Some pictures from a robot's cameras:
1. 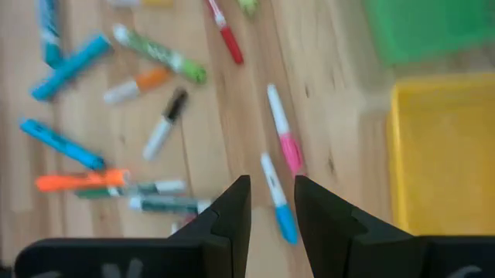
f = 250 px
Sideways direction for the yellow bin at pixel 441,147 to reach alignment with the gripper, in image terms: left.
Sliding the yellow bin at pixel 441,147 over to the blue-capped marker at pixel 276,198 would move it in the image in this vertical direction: down.
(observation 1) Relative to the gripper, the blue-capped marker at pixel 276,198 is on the right.
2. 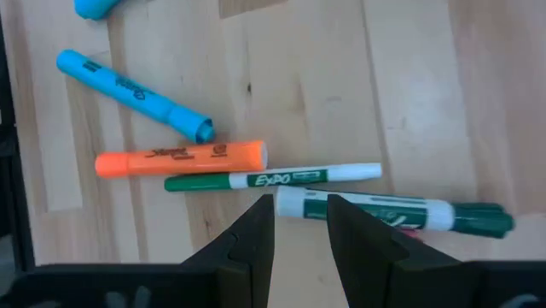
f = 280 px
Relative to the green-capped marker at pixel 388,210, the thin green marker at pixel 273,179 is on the left in the image.
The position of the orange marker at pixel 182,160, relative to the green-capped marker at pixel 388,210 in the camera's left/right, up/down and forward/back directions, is 118 millimetres left, 26 millimetres up and 26 millimetres forward.
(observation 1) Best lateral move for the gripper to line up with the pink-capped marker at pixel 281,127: right.
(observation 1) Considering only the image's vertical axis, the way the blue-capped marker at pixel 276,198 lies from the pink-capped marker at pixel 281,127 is down.
